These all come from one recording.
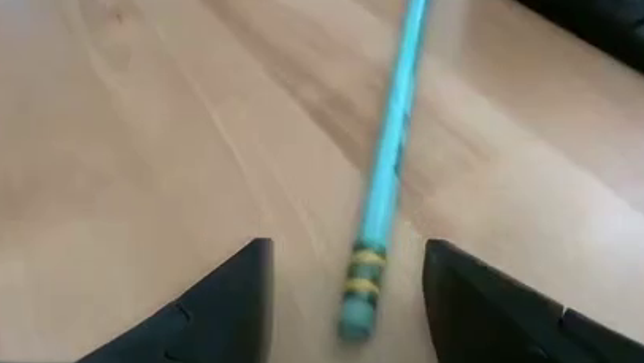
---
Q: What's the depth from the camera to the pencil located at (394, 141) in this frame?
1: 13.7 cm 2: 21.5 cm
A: 1
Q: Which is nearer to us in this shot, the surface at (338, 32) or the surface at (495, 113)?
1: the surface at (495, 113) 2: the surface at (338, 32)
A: 1
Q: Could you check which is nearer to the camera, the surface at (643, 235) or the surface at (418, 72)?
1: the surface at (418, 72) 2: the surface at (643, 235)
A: 2
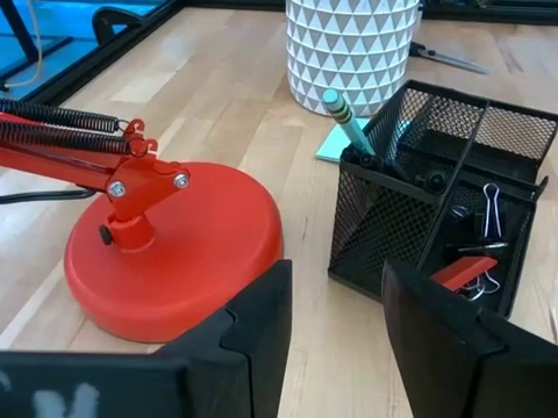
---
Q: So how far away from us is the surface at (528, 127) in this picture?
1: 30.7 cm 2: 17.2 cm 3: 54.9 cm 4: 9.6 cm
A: 1
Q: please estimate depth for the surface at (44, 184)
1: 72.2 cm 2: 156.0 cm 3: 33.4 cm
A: 3
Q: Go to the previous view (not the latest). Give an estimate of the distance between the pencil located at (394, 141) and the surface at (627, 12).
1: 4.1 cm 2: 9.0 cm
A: 2
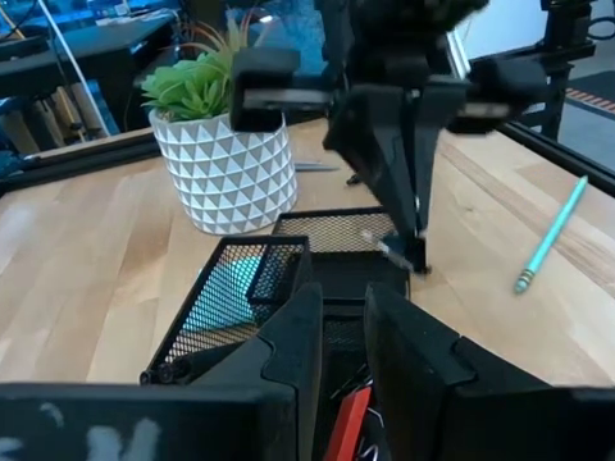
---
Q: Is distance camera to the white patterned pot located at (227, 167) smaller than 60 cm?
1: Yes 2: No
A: 1
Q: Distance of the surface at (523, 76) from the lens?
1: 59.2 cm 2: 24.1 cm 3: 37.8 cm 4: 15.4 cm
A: 2
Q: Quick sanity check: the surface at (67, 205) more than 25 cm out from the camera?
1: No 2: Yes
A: 2
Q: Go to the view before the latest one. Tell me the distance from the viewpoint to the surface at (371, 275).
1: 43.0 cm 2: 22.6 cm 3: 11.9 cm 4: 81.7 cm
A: 2
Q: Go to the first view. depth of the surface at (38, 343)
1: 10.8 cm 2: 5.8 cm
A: 1
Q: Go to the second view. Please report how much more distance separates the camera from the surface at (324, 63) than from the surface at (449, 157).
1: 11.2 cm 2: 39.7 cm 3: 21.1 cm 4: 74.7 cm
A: 1
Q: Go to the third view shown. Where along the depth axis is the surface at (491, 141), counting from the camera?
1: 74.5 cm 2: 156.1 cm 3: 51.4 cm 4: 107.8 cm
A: 3
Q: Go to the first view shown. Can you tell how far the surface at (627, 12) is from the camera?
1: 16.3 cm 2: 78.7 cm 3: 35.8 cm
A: 1
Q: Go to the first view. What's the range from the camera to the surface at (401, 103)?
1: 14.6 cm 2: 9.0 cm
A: 1
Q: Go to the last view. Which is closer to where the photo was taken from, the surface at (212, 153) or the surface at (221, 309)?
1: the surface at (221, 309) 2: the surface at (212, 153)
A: 1
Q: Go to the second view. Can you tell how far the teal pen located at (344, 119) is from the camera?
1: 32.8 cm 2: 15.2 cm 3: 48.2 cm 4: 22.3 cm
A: 2
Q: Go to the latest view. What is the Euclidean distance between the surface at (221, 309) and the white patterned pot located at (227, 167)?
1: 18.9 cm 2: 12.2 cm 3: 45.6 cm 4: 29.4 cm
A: 1
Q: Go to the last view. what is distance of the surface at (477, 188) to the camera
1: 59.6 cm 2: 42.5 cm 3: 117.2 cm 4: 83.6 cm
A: 2
